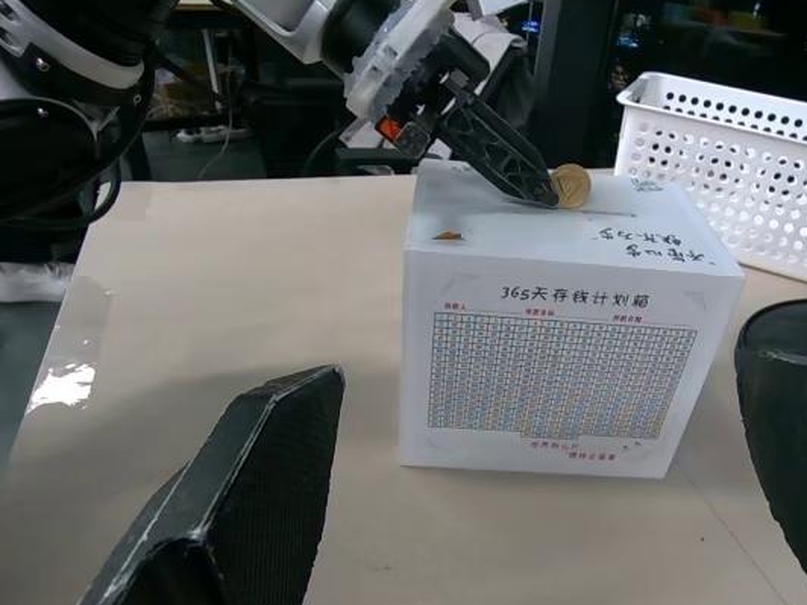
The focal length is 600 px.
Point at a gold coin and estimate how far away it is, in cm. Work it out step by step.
Pixel: (571, 181)
Opposite edges: (566, 164), (579, 206)
Span in pixels = sqrt((579 - 566)^2 + (206 - 164)^2) = 44 px
True span ≈ 2.3 cm
Distance = focal length * true span / span in pixels = 600 * 2.3 / 44 = 31.4 cm
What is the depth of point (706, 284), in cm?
28.1
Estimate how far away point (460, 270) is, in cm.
28.0
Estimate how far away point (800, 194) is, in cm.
53.8
